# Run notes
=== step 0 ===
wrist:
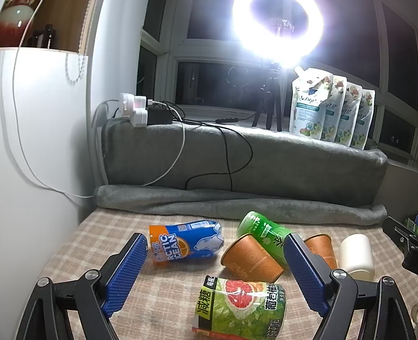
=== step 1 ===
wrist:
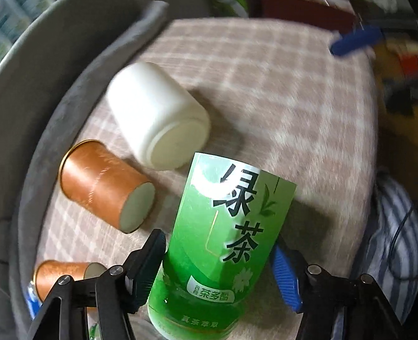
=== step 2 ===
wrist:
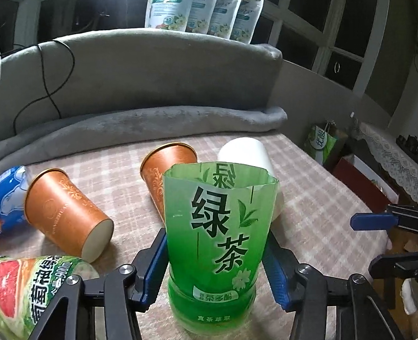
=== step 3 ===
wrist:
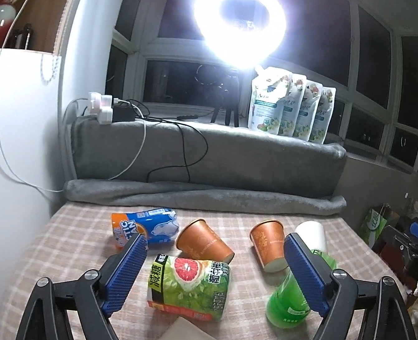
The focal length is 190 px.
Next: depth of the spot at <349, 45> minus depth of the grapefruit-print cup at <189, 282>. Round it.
About 33 inches.
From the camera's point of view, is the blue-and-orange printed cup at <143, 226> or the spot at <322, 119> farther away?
The spot at <322, 119>.
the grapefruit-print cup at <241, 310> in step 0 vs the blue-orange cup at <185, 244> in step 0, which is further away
The blue-orange cup.
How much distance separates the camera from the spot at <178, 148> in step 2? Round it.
About 8 inches.
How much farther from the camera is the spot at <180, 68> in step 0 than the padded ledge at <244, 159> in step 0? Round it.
About 25 inches.
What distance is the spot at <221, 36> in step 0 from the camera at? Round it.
About 38 inches.
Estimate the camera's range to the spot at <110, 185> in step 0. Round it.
About 17 inches.
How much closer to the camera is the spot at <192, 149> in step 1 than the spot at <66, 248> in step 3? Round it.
4 inches.
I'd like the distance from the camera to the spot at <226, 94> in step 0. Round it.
About 45 inches.
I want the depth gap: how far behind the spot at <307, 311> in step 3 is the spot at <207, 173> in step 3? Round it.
About 13 inches.
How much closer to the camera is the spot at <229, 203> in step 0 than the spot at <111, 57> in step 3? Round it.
14 inches.
